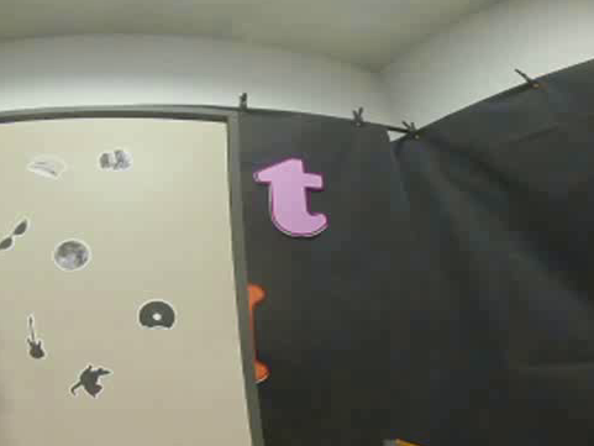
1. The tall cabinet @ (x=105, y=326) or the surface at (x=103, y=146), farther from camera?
The surface at (x=103, y=146)
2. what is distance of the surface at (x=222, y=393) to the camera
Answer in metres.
0.445 metres
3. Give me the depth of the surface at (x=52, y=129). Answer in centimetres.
49.6 centimetres
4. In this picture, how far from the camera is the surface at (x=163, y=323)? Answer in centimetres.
45.1 centimetres
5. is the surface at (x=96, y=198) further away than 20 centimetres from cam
Yes
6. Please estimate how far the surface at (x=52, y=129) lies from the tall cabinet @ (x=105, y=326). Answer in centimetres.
33.6 centimetres
